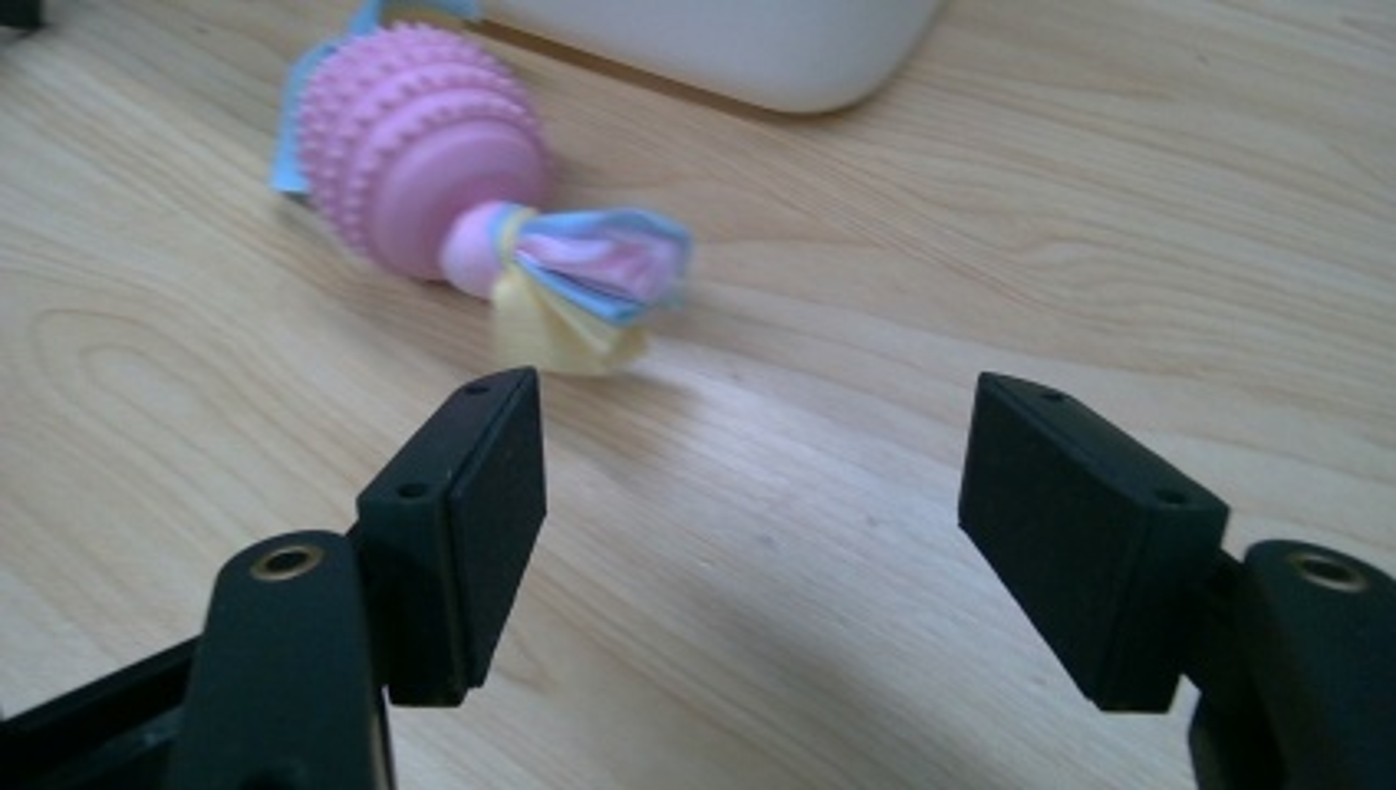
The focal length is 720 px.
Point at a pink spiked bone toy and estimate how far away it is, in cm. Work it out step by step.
Location: (419, 139)
Edges: (321, 63), (640, 349)
Size in pixels = sqrt((640 - 321)^2 + (349 - 63)^2) = 428 px
Real size ≈ 9.4 cm
Distance = focal length * real size / size in pixels = 720 * 9.4 / 428 = 15.8 cm
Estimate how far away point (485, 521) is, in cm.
7.8
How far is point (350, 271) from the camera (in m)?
0.195
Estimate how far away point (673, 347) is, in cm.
17.8
